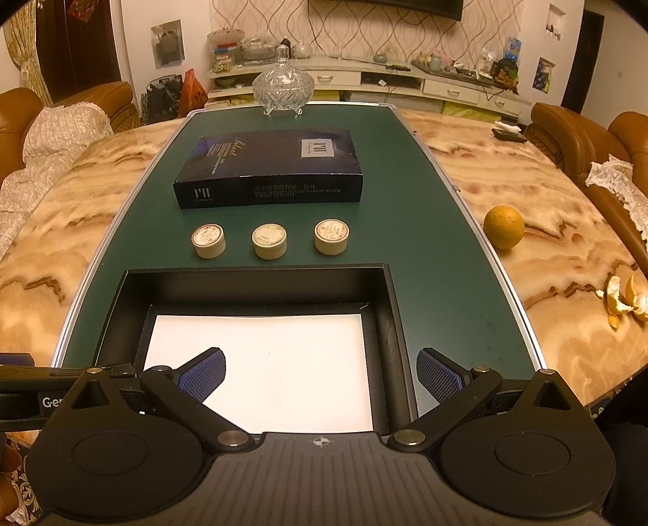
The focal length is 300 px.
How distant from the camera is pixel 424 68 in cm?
165.9

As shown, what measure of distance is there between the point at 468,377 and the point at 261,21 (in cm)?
234.8

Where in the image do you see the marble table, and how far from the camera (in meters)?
[547, 182], 0.567 meters

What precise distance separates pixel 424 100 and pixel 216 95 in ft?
4.72

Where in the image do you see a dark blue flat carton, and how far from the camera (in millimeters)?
(269, 170), 395 millimeters

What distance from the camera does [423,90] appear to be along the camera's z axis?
169.9cm

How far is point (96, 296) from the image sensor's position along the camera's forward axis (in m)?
0.31

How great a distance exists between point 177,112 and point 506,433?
228.3 cm

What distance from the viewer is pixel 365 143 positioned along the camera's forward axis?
0.56 m

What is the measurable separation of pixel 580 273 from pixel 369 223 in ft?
1.26

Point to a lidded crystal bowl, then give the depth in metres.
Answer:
(284, 87), 0.586 metres

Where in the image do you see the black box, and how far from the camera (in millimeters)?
(259, 279), 281 millimeters

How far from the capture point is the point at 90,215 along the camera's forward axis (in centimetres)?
43.5

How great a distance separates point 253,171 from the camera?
1.291ft

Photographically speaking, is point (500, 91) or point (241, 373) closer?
point (241, 373)

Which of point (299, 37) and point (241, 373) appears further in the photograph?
point (299, 37)

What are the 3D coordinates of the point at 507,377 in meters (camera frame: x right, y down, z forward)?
(0.194, 0.104, 0.260)

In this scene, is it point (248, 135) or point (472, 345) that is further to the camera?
point (248, 135)

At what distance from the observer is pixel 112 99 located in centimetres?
103.3

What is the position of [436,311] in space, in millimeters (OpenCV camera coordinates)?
(126, 36, 313)

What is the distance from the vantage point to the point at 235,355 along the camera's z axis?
0.27 m
